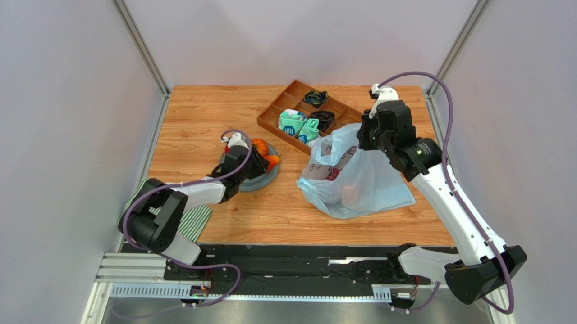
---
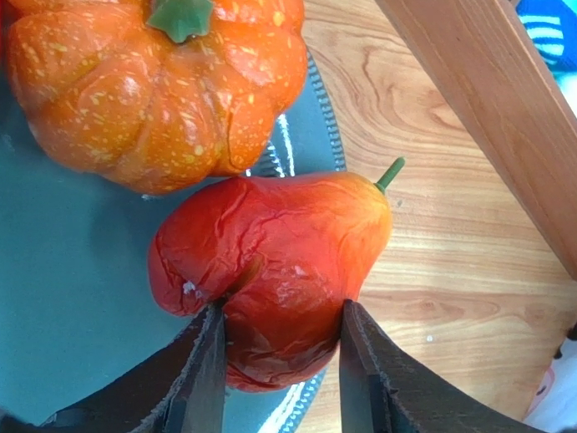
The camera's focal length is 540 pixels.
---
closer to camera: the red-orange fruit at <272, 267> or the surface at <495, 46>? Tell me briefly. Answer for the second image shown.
That's the red-orange fruit at <272, 267>.
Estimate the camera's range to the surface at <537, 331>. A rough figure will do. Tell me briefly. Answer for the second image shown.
Its depth is about 30 cm.
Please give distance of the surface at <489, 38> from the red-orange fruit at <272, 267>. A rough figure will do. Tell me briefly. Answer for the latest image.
I get 15 cm.
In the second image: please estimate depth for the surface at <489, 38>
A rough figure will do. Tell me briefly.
It's roughly 22 cm from the lens.
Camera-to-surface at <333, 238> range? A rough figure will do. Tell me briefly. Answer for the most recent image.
Estimated at 14 cm.
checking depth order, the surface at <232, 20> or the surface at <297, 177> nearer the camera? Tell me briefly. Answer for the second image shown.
The surface at <232, 20>.
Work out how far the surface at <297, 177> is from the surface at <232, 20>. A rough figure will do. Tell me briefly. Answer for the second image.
5 cm
